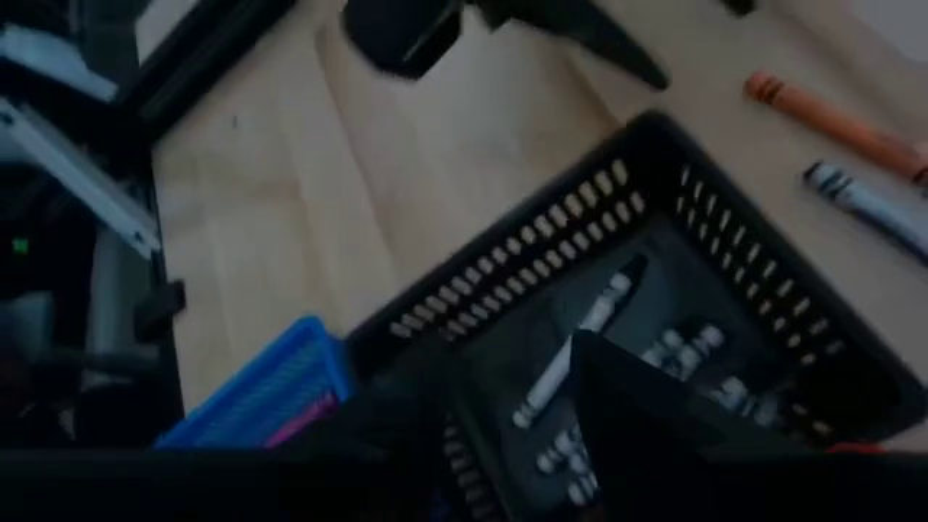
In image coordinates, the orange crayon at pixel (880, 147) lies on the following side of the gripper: right.
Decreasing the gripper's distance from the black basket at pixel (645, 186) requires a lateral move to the right.
